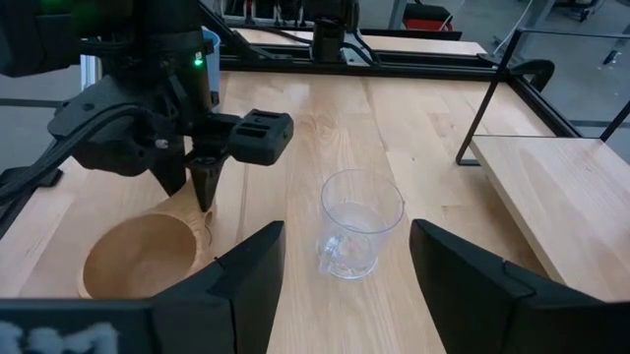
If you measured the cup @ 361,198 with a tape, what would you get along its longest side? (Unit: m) ~0.104 meters
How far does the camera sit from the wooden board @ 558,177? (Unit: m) ~0.372 meters
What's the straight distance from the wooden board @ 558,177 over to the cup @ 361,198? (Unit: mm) ~252 millimeters
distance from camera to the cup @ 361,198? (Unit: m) ~0.307 meters
